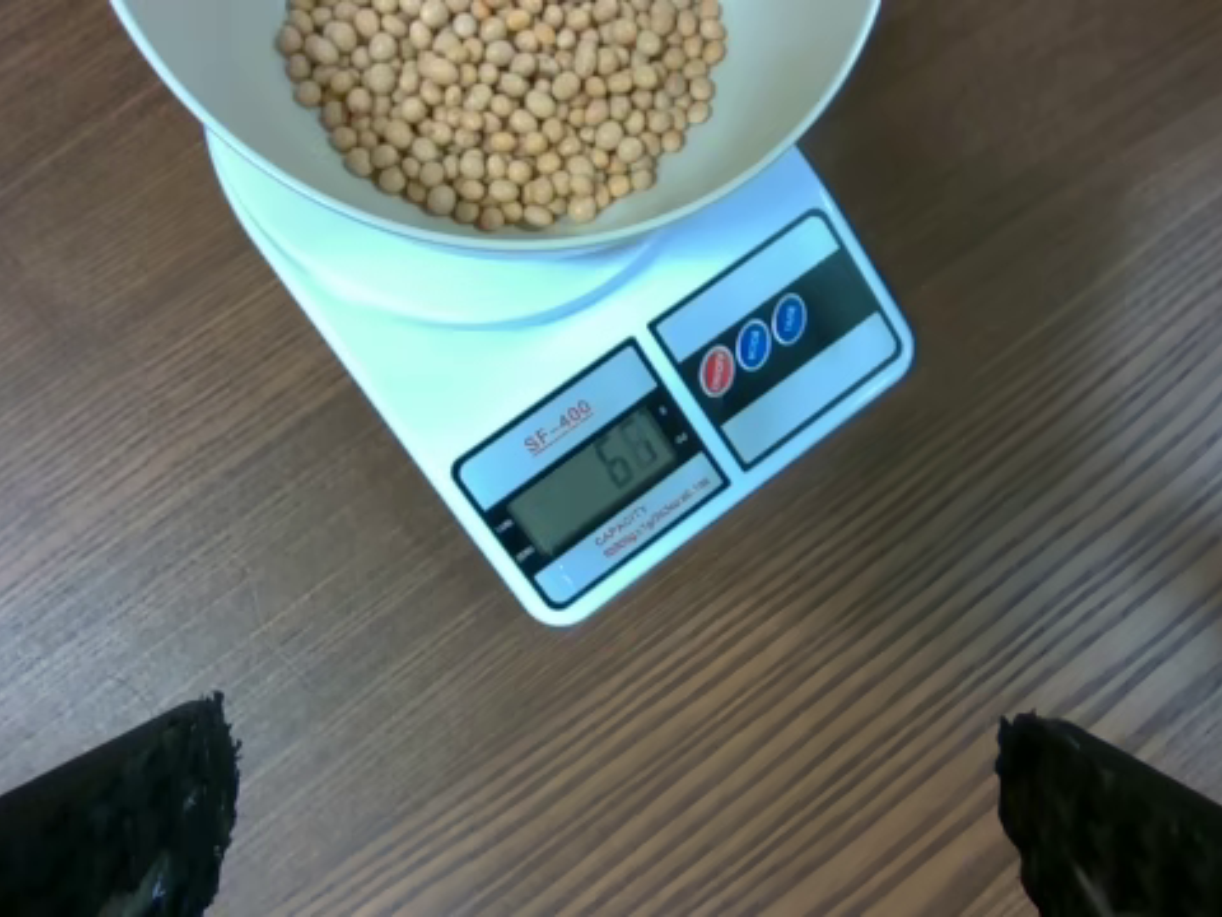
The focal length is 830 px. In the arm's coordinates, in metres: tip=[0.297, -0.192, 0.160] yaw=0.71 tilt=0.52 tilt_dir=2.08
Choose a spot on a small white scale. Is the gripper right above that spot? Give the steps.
Small white scale: pixel (683, 352)
Spot straight below the gripper: (574, 596)
Error right in the image ≈ 0.032 m
Error up in the image ≈ 0.074 m
Image right, in the arm's axes = (cos(yaw), sin(yaw)) = (cos(0.71), sin(0.71)) = (0.758, 0.652)
Image up, in the arm's axes = (-sin(yaw), cos(yaw)) = (-0.652, 0.758)
Move = error right × image right + error up × image up = 0.032 × (0.758, 0.652) + 0.074 × (-0.652, 0.758) = (-0.024, 0.077) m
Target = tip + move = (0.297, -0.192) + (-0.024, 0.077) = (0.273, -0.115) m
Length of the move = √((-0.024)² + 0.077²) = 0.081 m
Lined up (within 0.02 m)? 0.081 ≥ 0.02, so no
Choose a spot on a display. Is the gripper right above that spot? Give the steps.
Display: pixel (627, 457)
Spot straight below the gripper: (574, 596)
Error right in the image ≈ 0.015 m
Error up in the image ≈ 0.042 m
Image right, in the arm's axes = (cos(yaw), sin(yaw)) = (cos(0.71), sin(0.71)) = (0.758, 0.652)
Image up, in the arm's axes = (-sin(yaw), cos(yaw)) = (-0.652, 0.758)
Move = error right × image right + error up × image up = 0.015 × (0.758, 0.652) + 0.042 × (-0.652, 0.758) = (-0.016, 0.042) m
Target = tip + move = (0.297, -0.192) + (-0.016, 0.042) = (0.281, -0.150) m
Length of the move = √((-0.016)² + 0.042²) = 0.045 m
Lined up (within 0.02 m)? 0.045 ≥ 0.02, so no
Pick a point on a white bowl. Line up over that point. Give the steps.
White bowl: pixel (204, 39)
Spot straight below the gripper: (574, 596)
Error right in the image ≈ -0.086 m
Error up in the image ≈ 0.129 m
Image right, in the arm's axes = (cos(yaw), sin(yaw)) = (cos(0.71), sin(0.71)) = (0.758, 0.652)
Image up, in the arm's axes = (-sin(yaw), cos(yaw)) = (-0.652, 0.758)
Move = error right × image right + error up × image up = -0.086 × (0.758, 0.652) + 0.129 × (-0.652, 0.758) = (-0.149, 0.042) m
Target = tip + move = (0.297, -0.192) + (-0.149, 0.042) = (0.148, -0.150) m
Length of the move = √((-0.149)² + 0.042²) = 0.155 m
Lined up already (within 0.02 m)? 0.155 ≥ 0.02, so no
